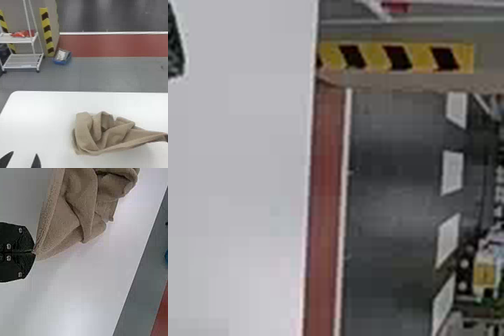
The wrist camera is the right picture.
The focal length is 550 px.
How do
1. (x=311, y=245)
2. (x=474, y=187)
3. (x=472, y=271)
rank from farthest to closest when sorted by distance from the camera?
(x=474, y=187) → (x=472, y=271) → (x=311, y=245)

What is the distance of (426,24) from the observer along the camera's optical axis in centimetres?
216.6

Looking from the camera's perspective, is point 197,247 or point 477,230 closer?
point 197,247

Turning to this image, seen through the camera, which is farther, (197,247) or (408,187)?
(408,187)

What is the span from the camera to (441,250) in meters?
7.050

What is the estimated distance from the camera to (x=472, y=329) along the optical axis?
9035 mm

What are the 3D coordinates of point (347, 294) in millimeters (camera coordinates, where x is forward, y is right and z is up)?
(3405, 76, -787)

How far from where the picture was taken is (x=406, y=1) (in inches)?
80.33

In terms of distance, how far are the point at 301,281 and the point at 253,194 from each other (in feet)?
0.505

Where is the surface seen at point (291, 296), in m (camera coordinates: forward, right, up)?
(0.603, -0.047, -0.141)

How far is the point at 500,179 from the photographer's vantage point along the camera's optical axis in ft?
41.719

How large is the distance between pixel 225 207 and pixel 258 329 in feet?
0.458

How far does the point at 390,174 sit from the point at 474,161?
244.36 inches

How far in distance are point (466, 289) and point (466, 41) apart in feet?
24.017

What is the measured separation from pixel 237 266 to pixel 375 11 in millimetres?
1655

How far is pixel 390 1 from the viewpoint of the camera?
203.8 centimetres

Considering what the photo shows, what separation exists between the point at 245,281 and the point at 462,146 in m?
7.934

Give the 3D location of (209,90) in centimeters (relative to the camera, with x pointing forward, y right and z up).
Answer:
(45.0, -9.6, 5.9)

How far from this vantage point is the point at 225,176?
47.4 centimetres

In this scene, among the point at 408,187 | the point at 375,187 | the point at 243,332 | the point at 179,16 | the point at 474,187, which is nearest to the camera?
the point at 179,16

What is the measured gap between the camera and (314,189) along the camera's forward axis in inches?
110.32

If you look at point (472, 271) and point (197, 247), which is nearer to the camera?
point (197, 247)

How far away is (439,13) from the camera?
6.973ft
